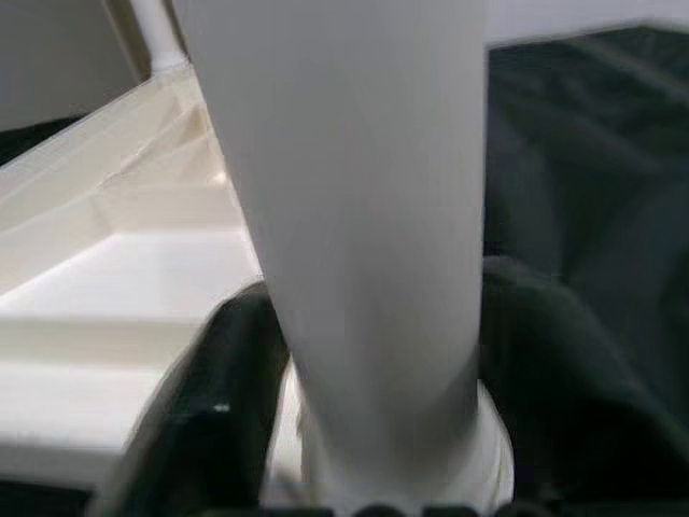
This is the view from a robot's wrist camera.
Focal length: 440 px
Q1. How far from the camera would you say the spot at (x=345, y=317) is?
A1. 6.1 centimetres

Q2. What distance separates the spot at (x=470, y=480) from the camera?
A2. 8.0 centimetres

Q3. From this vantage point, how far off is the spot at (x=436, y=438)?
A3. 7.2 centimetres

Q4. is the spot at (x=560, y=323) closer than 3 centimetres to the camera
A4. no

Q5. Estimate the true distance between the leg at (x=366, y=217) and the spot at (x=470, y=480).
A5. 5.7 centimetres

Q6. how far apart the spot at (x=560, y=323) and the spot at (x=436, y=438)
A6. 2.8 centimetres

